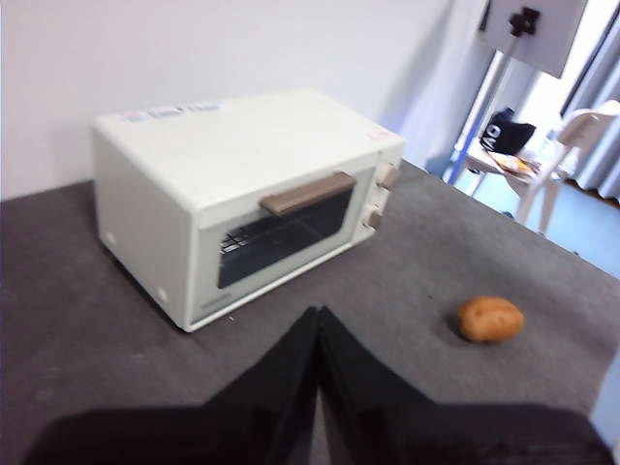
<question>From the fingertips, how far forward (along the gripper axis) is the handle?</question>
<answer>33.5 centimetres in the pointing direction.</answer>
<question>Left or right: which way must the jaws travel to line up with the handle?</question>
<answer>It's left for the handle.</answer>
